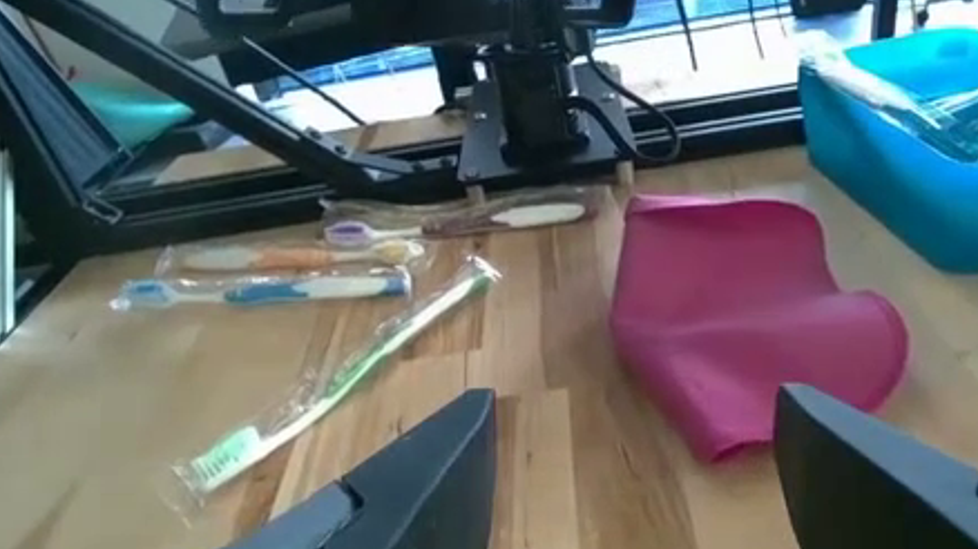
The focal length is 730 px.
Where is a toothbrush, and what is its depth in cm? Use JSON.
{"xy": [244, 445], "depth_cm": 34.4}
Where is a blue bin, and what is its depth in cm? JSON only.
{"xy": [950, 201], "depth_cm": 35.5}
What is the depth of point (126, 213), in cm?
54.9
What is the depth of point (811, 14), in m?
3.168
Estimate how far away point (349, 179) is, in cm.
51.7
